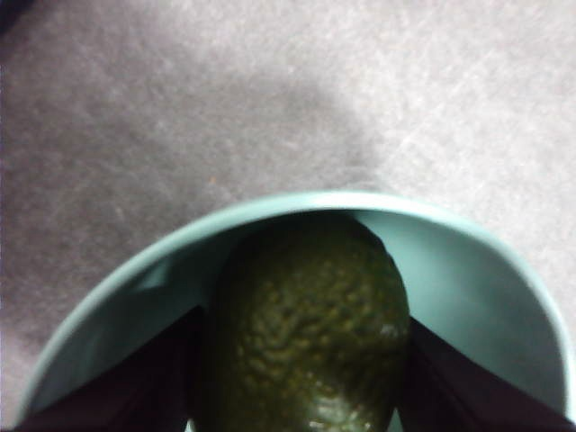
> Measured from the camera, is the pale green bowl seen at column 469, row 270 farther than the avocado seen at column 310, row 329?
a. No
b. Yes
b
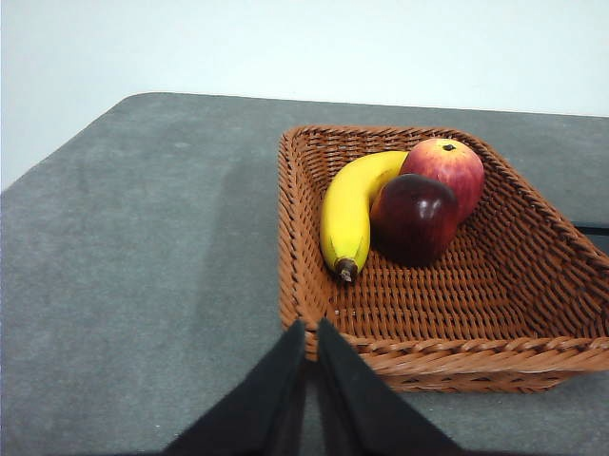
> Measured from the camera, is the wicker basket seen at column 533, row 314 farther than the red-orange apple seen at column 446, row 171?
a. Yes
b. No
b
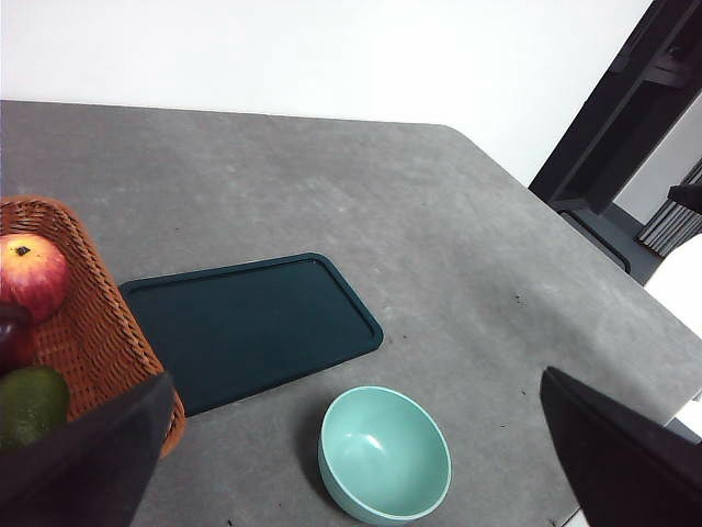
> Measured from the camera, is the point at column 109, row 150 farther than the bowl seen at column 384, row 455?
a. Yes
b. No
a
